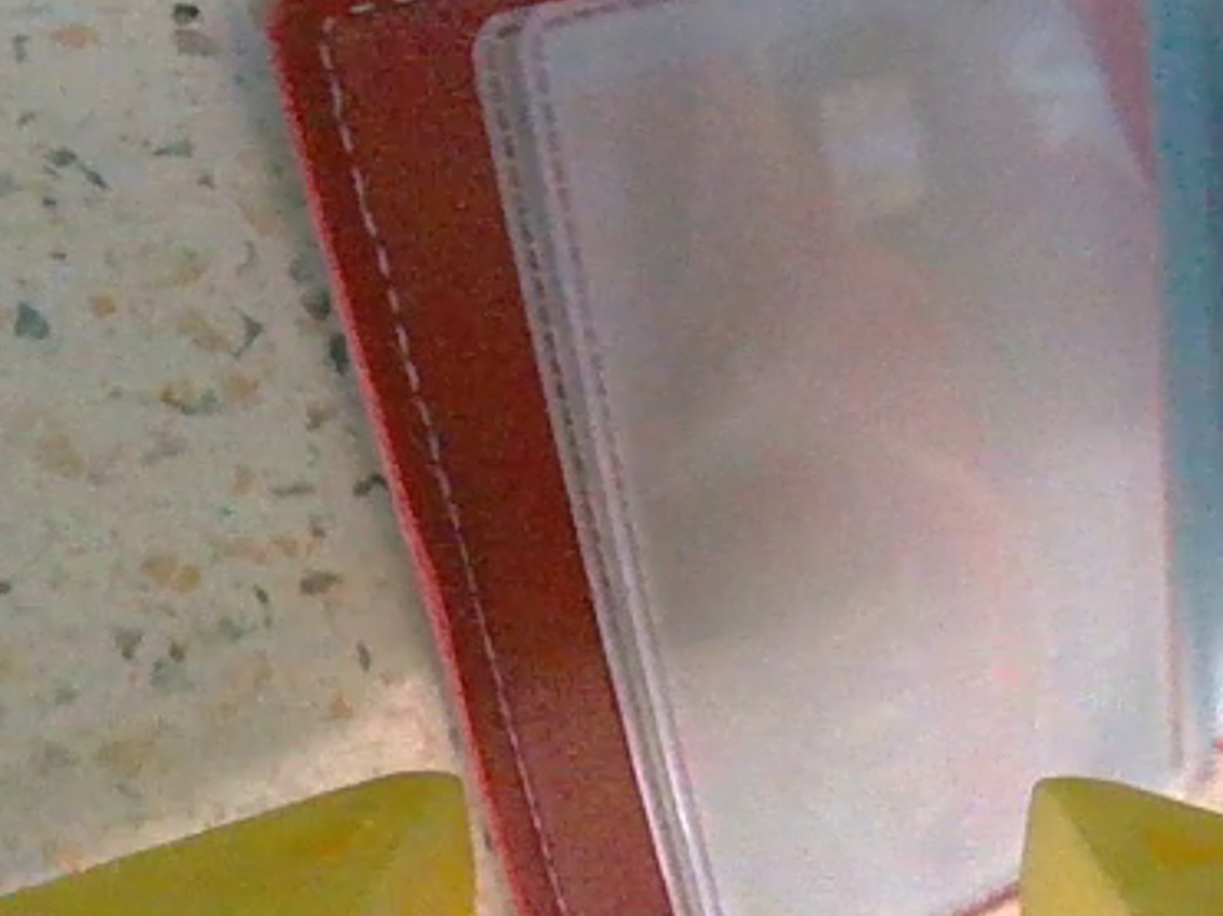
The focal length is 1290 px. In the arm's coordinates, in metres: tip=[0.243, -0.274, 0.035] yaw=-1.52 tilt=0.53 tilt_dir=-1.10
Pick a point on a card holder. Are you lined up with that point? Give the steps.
Card holder: pixel (776, 225)
Going straight down, the gripper lands at: (639, 718)
Error right in the image ≈ 0.012 m
Error up in the image ≈ 0.041 m
Image right, in the arm's axes = (cos(yaw), sin(yaw)) = (cos(-1.52), sin(-1.52)) = (0.051, -0.999)
Image up, in the arm's axes = (-sin(yaw), cos(yaw)) = (0.999, 0.051)
Move = error right × image right + error up × image up = 0.012 × (0.051, -0.999) + 0.041 × (0.999, 0.051) = (0.042, -0.010) m
Target = tip + move = (0.243, -0.274) + (0.042, -0.010) = (0.285, -0.284) m
Distance to move = √(0.042² + (-0.010)²) = 0.043 m
Lined up (within 0.02 m)? 0.043 ≥ 0.02, so no
